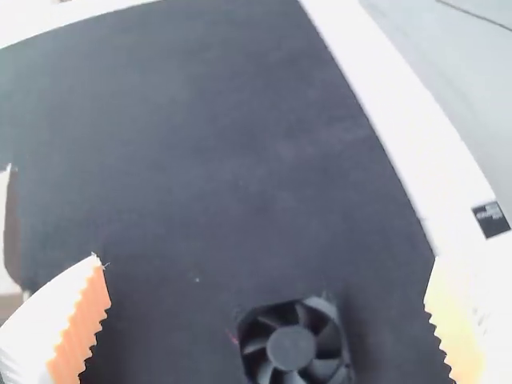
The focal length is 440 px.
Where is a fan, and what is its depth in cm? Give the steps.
Position in the image: (292, 340)
Opposite edges: (240, 355), (345, 337)
Apparent span = √((345 - 240)² + (355 - 337)²) = 107 px
True span ≈ 9.2 cm
Distance = focal length × true span / apparent span = 440 × 9.2 / 107 = 37.8 cm
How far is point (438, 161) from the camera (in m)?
0.523
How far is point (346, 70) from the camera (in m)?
0.635
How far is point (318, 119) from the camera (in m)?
0.568
